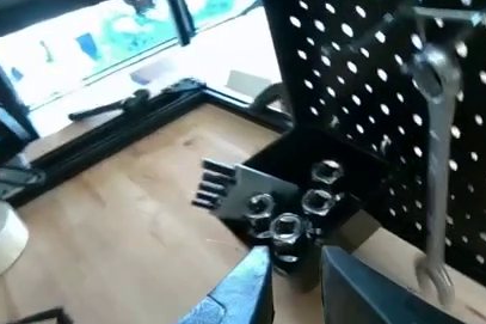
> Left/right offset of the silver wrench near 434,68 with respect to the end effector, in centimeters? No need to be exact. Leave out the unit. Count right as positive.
8
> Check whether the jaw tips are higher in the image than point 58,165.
No.
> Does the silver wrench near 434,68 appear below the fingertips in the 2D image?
No.
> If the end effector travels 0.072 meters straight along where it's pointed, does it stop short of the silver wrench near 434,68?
Yes.
